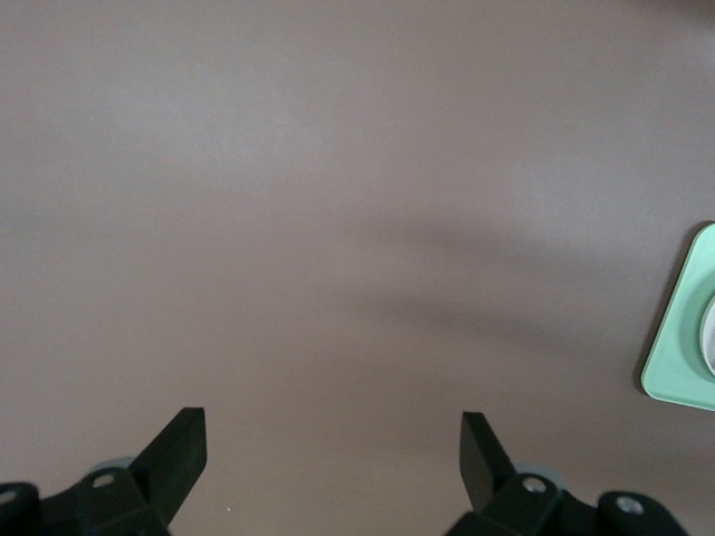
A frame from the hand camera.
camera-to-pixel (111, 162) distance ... 55.9 cm.
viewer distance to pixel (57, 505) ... 10.5 cm.
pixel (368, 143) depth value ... 56.1 cm.
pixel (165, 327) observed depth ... 60.5 cm.
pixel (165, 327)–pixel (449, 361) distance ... 40.5 cm.
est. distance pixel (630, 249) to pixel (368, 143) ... 39.0 cm.
